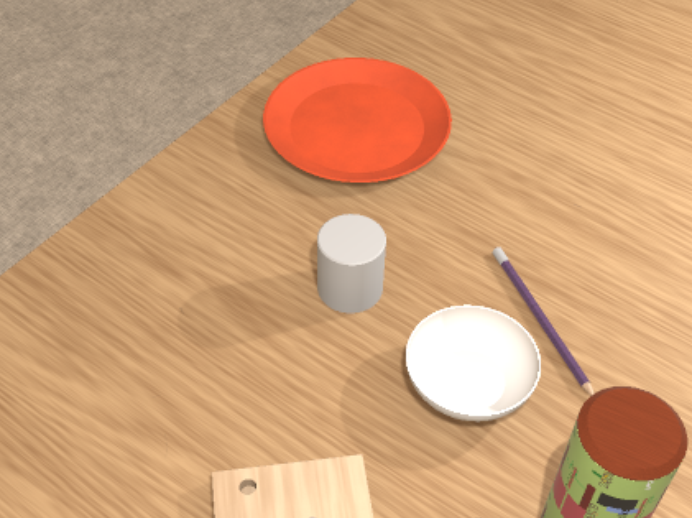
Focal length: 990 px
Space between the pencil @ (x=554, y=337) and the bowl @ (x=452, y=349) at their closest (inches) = 1.1
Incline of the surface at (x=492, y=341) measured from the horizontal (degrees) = 40
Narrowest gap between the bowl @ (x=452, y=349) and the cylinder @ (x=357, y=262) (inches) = 1.8
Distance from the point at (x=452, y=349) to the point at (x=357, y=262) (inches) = 3.5
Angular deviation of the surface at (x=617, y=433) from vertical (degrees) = 90
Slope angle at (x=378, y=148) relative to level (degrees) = 0
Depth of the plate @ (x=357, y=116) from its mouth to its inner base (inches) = 0.4
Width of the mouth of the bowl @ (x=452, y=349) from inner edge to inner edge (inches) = 3.3
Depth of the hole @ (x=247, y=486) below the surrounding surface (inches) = 0.3
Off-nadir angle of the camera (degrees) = 41
